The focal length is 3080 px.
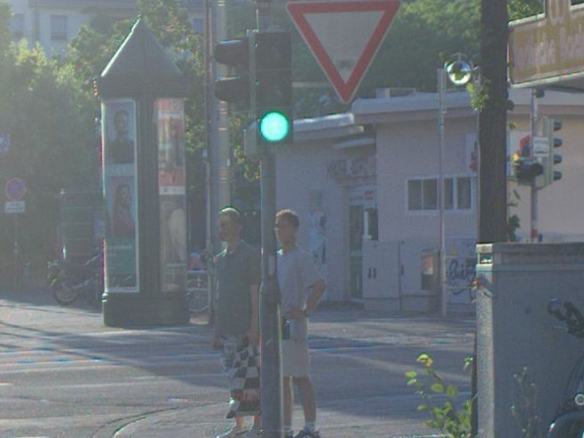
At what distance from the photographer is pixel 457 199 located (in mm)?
58608

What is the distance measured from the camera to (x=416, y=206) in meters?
59.0

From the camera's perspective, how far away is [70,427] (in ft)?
87.0

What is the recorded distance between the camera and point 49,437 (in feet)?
83.4

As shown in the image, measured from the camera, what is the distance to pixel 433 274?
57.9 meters

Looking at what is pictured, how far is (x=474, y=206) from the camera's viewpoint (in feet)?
189
